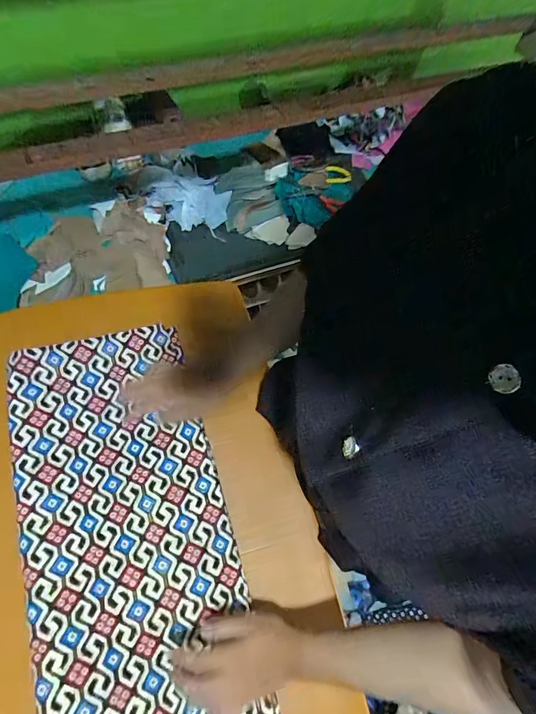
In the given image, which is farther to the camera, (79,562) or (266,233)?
(266,233)

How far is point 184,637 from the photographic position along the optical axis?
0.485 m

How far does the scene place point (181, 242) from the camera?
33.24 inches

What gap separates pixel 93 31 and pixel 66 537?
2.933ft

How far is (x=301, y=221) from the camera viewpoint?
0.881 meters

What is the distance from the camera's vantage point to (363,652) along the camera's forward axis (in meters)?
0.395

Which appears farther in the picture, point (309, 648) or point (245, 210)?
point (245, 210)

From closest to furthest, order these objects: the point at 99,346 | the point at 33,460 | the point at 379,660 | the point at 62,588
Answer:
the point at 379,660
the point at 62,588
the point at 33,460
the point at 99,346

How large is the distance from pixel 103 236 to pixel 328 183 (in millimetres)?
515

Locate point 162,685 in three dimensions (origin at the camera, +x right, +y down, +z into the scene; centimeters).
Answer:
(-12.7, 39.5, 47.1)

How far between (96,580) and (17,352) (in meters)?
0.335

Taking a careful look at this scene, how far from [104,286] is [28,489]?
0.424 m

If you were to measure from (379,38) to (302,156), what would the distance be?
0.289 metres

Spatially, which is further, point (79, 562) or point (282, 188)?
point (282, 188)

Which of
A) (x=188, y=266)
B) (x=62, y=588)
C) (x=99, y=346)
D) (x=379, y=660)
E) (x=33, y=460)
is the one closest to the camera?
(x=379, y=660)

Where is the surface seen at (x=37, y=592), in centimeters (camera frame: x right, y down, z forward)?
(-28.4, 29.0, 48.3)

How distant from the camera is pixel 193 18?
0.772 metres

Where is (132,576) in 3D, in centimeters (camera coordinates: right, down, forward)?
(-17.3, 28.2, 50.1)

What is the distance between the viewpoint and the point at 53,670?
460mm

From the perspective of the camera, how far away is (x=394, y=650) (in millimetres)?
383

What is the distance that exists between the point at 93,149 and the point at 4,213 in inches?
14.57

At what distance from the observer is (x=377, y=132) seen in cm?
95.9

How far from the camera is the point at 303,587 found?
0.555 m
